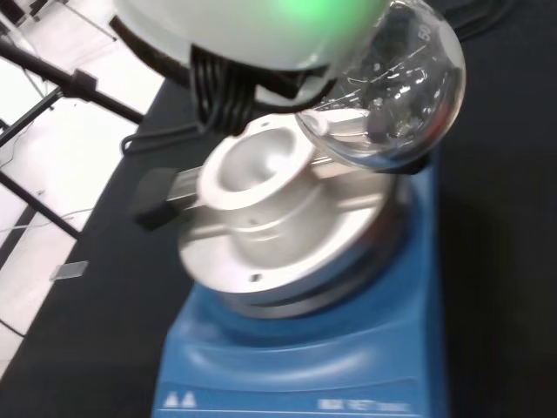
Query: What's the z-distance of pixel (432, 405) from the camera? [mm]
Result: It's 231 millimeters away.
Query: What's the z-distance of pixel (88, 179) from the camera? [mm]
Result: It's 2258 millimeters away.
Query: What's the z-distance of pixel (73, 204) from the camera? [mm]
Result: It's 2170 millimeters away.
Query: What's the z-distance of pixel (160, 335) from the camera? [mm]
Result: It's 427 millimeters away.
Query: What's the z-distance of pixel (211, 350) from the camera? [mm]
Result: It's 301 millimeters away.
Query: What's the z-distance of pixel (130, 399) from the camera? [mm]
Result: It's 396 millimeters away.
